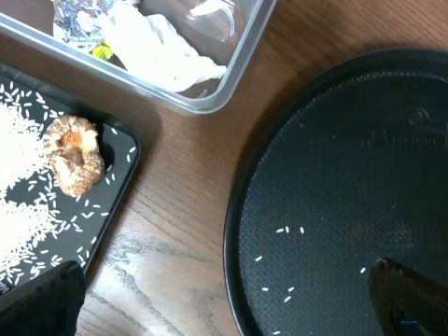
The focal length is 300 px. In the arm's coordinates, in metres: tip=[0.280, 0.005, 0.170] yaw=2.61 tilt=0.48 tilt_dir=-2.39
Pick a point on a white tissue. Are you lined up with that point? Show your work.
White tissue: at (161, 60)
Where the gripper would land: (197, 206)
Gap right in the picture ~ -0.033 m
Gap up in the picture ~ 0.122 m
Picture right, in the arm's axes = (cos(yaw), sin(yaw)) = (cos(2.61), sin(2.61)) = (-0.862, 0.507)
Picture up, in the arm's axes = (-sin(yaw), cos(yaw)) = (-0.507, -0.862)
Move = gap right * picture right + gap up * picture up = -0.033 * (-0.862, 0.507) + 0.122 * (-0.507, -0.862) = (-0.033, -0.122) m
New position = tip + move = (0.280, 0.005) + (-0.033, -0.122) = (0.247, -0.117) m
Length of the move = sqrt((-0.033)**2 + (-0.122)**2) = 0.126 m
Lined up (within 0.02 m)? 0.126 >= 0.02, so no
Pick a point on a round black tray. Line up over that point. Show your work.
Round black tray: at (382, 169)
Where the gripper would land: (197, 206)
Gap right in the picture ~ 0.176 m
Gap up in the picture ~ 0.035 m
Picture right, in the arm's axes = (cos(yaw), sin(yaw)) = (cos(2.61), sin(2.61)) = (-0.862, 0.507)
Picture up, in the arm's axes = (-sin(yaw), cos(yaw)) = (-0.507, -0.862)
Move = gap right * picture right + gap up * picture up = 0.176 * (-0.862, 0.507) + 0.035 * (-0.507, -0.862) = (-0.169, 0.059) m
New position = tip + move = (0.280, 0.005) + (-0.169, 0.059) = (0.111, 0.064) m
Length of the move = sqrt((-0.169)**2 + 0.059**2) = 0.179 m
Lined up before moving (within 0.02 m)? 0.179 >= 0.02, so no
